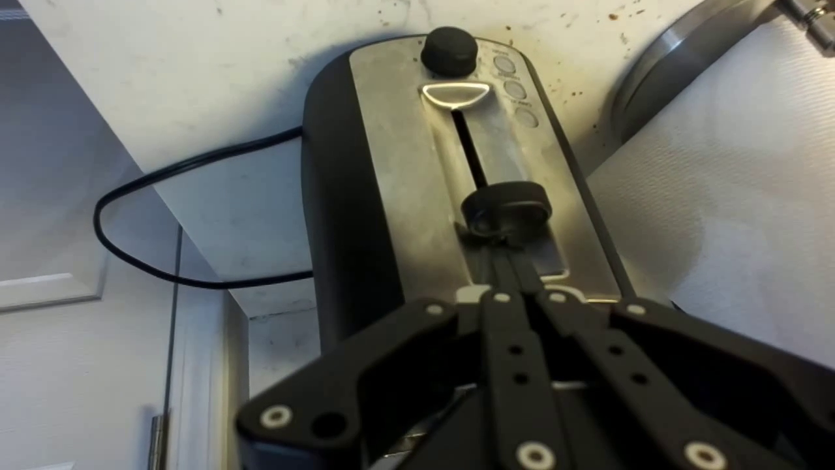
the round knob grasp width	28 millimetres
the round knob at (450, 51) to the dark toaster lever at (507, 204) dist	96 millimetres
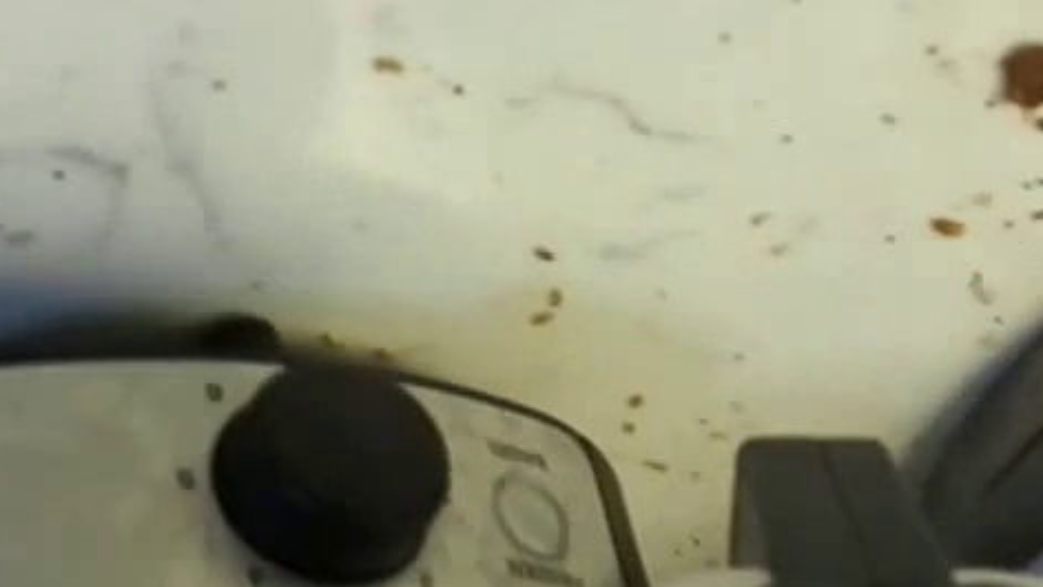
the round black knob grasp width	28 millimetres
